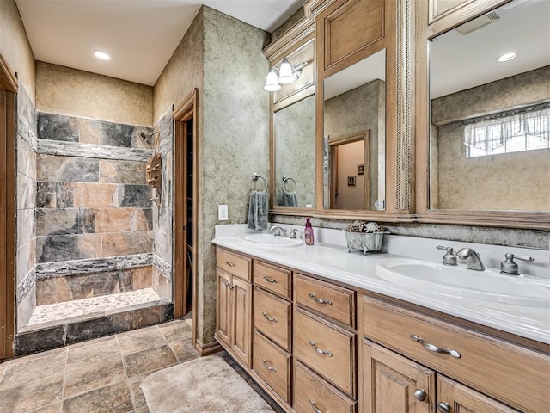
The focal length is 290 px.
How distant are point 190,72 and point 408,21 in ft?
5.79

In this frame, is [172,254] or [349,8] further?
[172,254]

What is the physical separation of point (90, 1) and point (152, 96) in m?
1.69

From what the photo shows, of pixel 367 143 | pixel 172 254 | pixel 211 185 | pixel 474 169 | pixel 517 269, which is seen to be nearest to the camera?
pixel 517 269

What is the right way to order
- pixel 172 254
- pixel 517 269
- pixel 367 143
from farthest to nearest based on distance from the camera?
pixel 172 254 > pixel 367 143 > pixel 517 269

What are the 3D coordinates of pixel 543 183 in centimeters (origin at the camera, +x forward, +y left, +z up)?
(109, -100, 8)

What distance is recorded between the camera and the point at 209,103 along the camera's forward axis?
88.5 inches

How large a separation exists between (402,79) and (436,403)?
1.38 m

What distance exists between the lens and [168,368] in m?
2.11

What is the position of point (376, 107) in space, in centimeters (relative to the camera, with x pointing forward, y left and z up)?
(161, -56, 55)

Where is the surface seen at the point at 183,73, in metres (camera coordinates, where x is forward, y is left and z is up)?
(2.71, 0.85, 1.23)

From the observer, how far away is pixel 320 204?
1.96 m

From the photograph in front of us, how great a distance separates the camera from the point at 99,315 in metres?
2.65

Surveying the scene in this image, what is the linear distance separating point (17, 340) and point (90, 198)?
5.50 ft

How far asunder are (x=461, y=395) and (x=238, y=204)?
6.14 ft

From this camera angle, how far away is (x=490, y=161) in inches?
48.9

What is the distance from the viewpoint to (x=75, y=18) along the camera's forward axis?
2473 millimetres

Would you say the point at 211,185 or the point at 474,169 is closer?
the point at 474,169

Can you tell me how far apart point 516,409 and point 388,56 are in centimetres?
152

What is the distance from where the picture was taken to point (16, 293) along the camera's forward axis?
2.33 m

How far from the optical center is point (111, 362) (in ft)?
7.23

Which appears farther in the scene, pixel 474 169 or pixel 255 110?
pixel 255 110

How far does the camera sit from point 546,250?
108 centimetres
